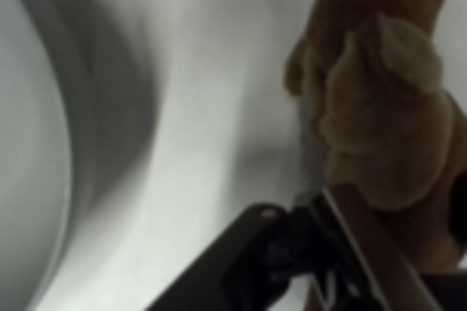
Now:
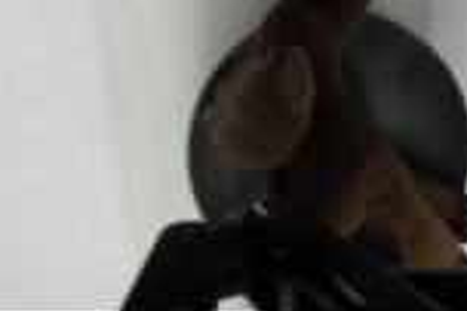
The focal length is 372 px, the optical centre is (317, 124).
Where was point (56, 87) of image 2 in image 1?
out of view
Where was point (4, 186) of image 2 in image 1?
out of view
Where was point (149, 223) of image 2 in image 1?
out of view
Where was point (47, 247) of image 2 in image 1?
out of view
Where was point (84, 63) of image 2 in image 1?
out of view
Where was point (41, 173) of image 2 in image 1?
out of view
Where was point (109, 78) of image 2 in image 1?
out of view
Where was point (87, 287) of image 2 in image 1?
out of view
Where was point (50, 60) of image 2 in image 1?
out of view
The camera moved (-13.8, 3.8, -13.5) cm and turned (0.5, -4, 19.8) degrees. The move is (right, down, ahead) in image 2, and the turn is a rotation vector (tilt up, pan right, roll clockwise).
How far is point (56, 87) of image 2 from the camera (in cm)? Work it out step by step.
Same point in image 1: out of view, so can't triangulate
Depth by eye ≈ 26.6 cm
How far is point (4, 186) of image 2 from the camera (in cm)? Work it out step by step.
Same point in image 1: out of view, so can't triangulate
Depth by eye ≈ 27.1 cm
